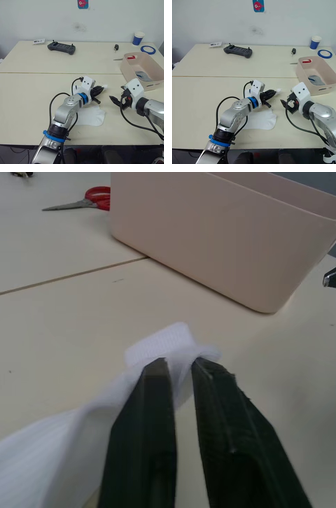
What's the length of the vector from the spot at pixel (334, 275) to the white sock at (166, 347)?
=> 8.4 cm.
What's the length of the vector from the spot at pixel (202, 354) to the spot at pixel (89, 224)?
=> 29.3 cm.
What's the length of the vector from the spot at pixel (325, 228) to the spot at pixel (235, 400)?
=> 20.3 cm.
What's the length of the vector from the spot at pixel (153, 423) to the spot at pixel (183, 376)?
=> 3.6 cm.
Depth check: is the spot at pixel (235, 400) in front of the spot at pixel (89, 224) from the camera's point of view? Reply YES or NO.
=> YES.
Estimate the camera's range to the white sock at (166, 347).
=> 11.5 cm.
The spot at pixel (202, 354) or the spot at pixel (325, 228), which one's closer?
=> The spot at pixel (202, 354).
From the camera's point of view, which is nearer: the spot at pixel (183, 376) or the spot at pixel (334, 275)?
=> The spot at pixel (183, 376).
